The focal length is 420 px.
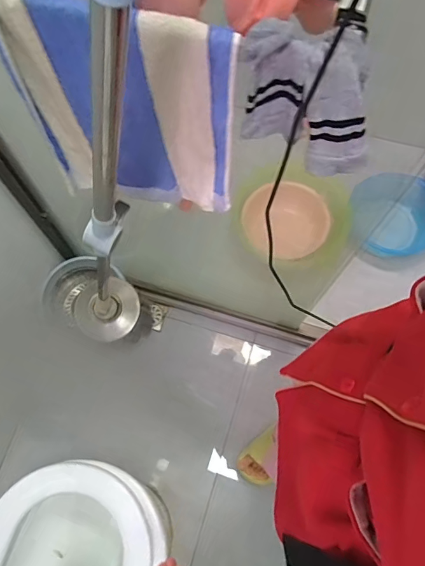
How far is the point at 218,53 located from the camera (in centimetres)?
41.5

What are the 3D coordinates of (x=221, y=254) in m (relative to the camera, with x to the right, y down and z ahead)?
(0.026, -0.092, 1.373)

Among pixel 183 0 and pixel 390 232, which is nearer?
pixel 183 0

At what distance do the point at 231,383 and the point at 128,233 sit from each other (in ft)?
1.891

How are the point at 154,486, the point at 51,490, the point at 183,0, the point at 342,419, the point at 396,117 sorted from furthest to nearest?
the point at 396,117, the point at 154,486, the point at 51,490, the point at 183,0, the point at 342,419

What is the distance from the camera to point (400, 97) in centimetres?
148.6

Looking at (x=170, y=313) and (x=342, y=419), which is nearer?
(x=342, y=419)

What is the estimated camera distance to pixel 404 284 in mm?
1394

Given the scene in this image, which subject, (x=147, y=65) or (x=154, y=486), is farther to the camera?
(x=154, y=486)

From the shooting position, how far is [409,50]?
4.401 ft

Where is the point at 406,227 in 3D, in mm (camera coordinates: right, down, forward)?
(597, -168, 1348)

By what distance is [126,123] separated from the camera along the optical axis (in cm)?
51.6

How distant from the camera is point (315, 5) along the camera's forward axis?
0.467 metres

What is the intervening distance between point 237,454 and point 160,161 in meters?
0.962

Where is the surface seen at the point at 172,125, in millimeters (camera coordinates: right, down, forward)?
(-50, -191, 522)

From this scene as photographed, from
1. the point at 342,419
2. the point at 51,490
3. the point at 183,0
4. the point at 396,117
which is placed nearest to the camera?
the point at 342,419

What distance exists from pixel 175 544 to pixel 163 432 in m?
0.299

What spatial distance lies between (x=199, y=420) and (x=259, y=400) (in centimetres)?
19.8

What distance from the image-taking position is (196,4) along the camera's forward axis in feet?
1.598

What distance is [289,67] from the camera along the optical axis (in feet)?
1.303

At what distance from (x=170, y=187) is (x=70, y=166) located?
15.9 cm

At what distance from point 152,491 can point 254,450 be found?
316 mm

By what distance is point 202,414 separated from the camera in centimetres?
129.3
